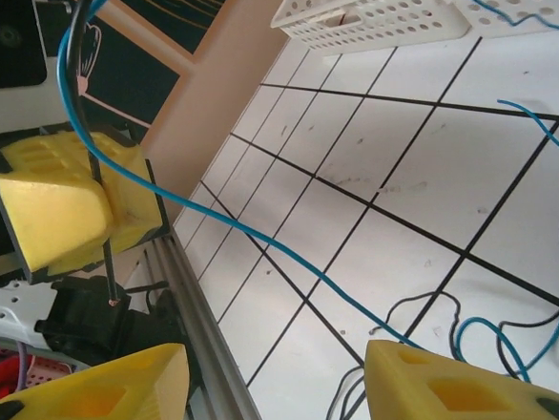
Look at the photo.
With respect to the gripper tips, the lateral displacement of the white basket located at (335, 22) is 6.7 cm to the right.
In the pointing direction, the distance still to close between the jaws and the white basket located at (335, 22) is 37.4 cm.
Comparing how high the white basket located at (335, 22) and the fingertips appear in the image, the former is higher.
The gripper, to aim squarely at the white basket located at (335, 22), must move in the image up.
